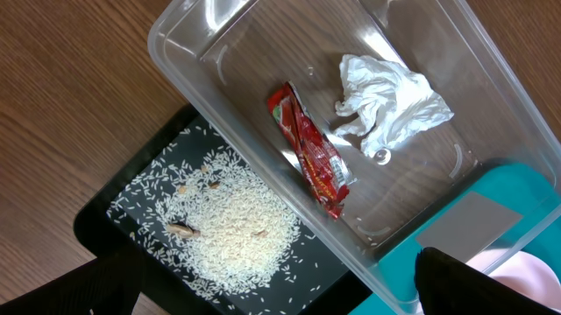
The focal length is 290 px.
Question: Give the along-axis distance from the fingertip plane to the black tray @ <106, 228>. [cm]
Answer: 16.9

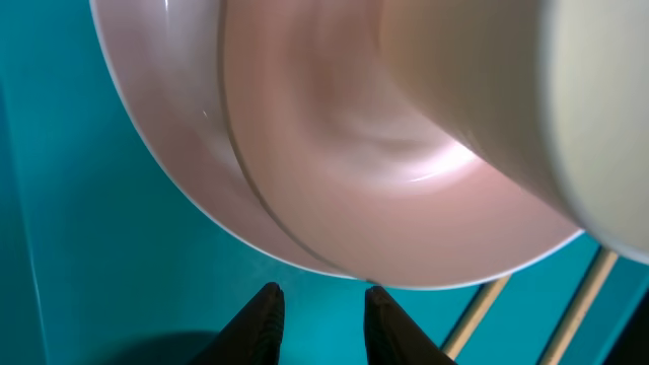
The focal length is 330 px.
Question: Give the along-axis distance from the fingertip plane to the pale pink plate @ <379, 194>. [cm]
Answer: 4.3

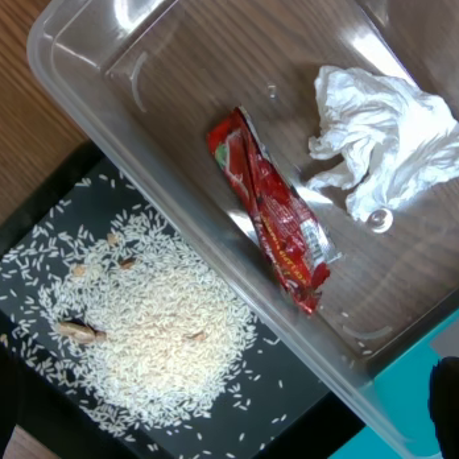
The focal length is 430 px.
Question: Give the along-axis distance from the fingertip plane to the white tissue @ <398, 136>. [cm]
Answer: 17.3

